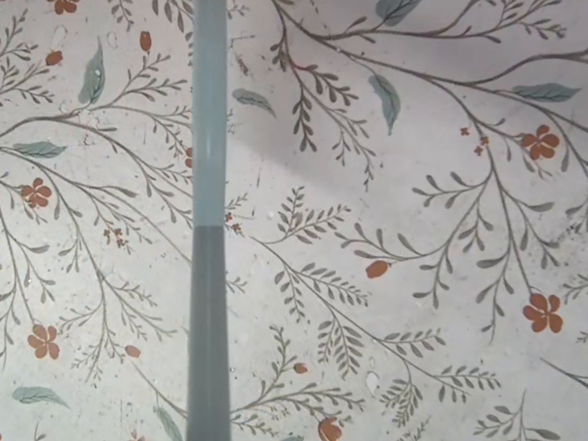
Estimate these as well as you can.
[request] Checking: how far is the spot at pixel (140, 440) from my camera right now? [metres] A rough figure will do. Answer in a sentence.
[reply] The distance between the lens and the spot at pixel (140, 440) is 0.29 m.
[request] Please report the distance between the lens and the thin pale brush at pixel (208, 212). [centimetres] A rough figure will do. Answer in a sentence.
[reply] The thin pale brush at pixel (208, 212) sits 13 cm from the camera.
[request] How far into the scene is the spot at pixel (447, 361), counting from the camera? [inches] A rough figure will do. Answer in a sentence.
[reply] The spot at pixel (447, 361) lies at roughly 12 in from the camera.
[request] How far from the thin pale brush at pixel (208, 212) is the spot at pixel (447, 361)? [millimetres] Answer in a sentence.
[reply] The spot at pixel (447, 361) and the thin pale brush at pixel (208, 212) are 196 mm apart.
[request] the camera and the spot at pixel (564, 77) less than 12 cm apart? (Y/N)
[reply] N.
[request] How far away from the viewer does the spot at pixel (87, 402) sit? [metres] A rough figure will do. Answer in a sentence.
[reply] The spot at pixel (87, 402) lies at roughly 0.29 m from the camera.
